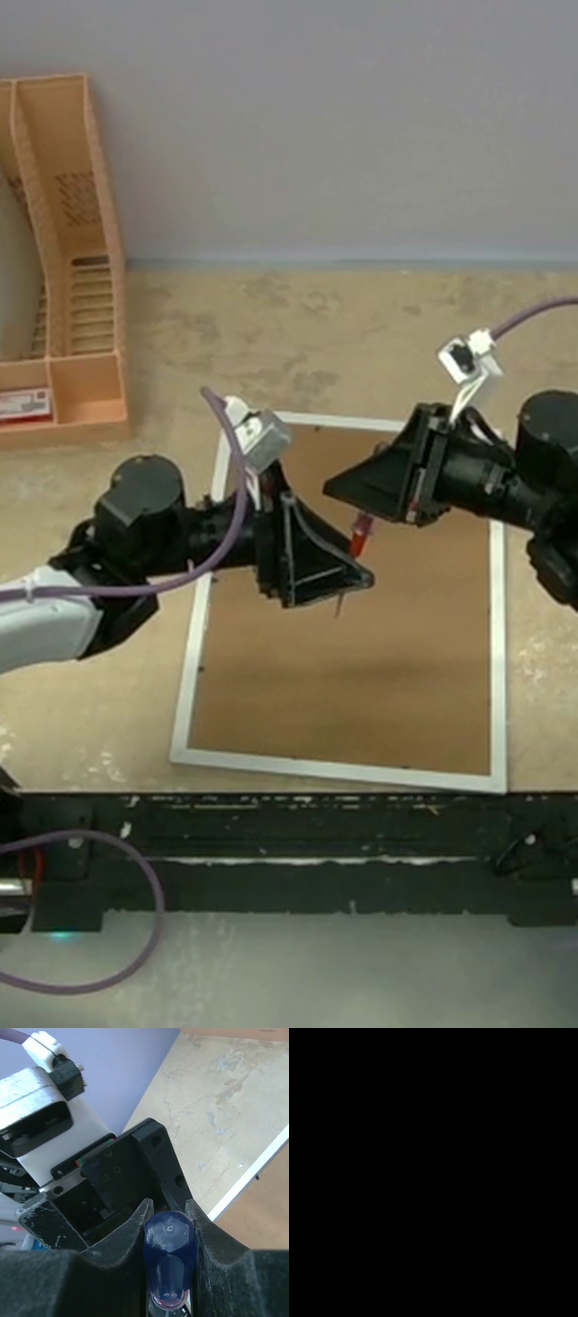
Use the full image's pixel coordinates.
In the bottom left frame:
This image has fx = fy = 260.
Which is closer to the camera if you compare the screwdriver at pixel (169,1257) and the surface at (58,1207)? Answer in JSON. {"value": "screwdriver at pixel (169,1257)"}
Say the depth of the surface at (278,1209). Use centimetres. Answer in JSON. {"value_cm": 32.2}
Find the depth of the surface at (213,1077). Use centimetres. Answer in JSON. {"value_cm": 51.3}
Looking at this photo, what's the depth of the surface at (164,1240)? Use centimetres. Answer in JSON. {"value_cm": 9.3}
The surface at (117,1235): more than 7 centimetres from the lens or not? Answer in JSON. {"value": true}
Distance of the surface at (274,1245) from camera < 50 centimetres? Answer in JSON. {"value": true}
